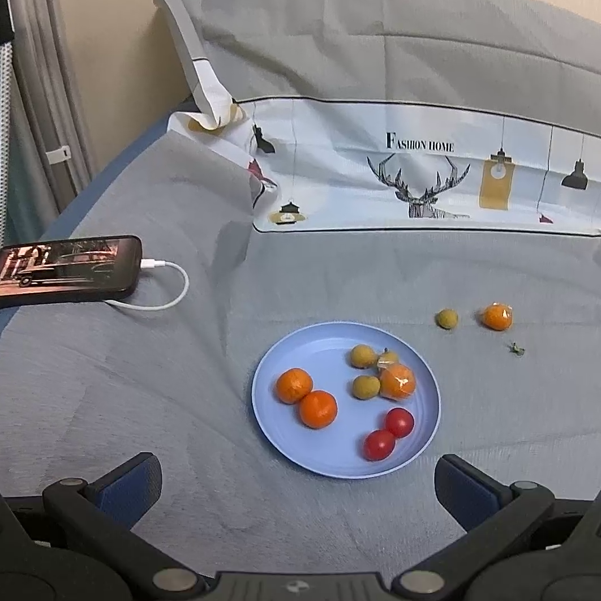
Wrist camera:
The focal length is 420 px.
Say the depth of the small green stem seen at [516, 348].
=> 501 millimetres.
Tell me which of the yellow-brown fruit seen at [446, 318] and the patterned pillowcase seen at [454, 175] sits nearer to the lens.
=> The yellow-brown fruit.
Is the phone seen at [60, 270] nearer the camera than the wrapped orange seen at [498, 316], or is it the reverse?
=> The phone.
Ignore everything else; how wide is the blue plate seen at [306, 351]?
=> 199 millimetres.
